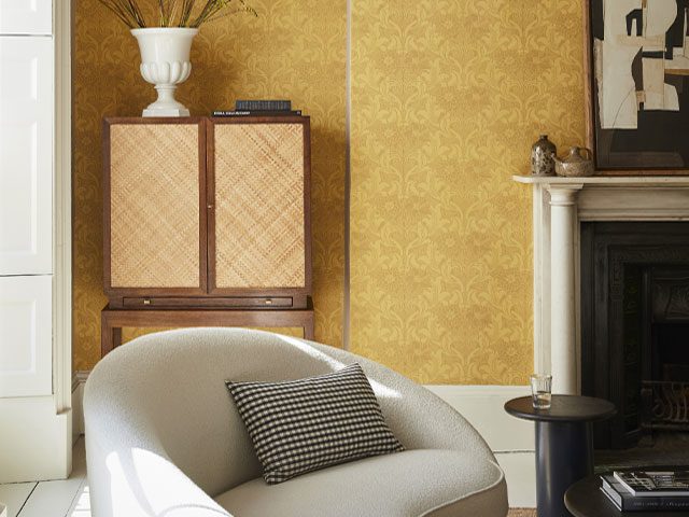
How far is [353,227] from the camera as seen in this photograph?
4.90 metres

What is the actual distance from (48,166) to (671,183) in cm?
268

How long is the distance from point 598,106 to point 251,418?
262 centimetres

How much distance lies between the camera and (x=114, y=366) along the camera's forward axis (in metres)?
2.75

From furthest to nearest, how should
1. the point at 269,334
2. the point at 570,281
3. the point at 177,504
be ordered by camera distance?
the point at 570,281 → the point at 269,334 → the point at 177,504

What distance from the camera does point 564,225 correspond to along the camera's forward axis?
4.70 meters

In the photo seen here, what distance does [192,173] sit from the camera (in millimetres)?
4496

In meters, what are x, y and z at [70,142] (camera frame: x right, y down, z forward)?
(-1.15, -0.48, 4.39)

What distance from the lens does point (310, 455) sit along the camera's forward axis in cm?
283

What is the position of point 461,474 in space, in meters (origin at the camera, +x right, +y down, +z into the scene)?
(0.32, 0.58, 2.84)

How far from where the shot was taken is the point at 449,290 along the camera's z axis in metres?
4.90

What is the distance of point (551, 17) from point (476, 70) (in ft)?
1.38

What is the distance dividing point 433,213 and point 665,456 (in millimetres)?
1512

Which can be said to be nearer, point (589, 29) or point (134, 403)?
point (134, 403)

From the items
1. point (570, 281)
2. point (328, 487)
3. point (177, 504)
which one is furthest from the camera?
point (570, 281)

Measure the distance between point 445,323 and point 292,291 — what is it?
80 cm

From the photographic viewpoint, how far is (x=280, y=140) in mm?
4488

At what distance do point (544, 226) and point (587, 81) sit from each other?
681mm

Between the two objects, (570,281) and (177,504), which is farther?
(570,281)

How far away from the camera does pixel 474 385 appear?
495 cm

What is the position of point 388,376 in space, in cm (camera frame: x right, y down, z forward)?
(14, 37, 327)

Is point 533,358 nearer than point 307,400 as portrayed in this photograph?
No

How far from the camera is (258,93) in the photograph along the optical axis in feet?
16.0
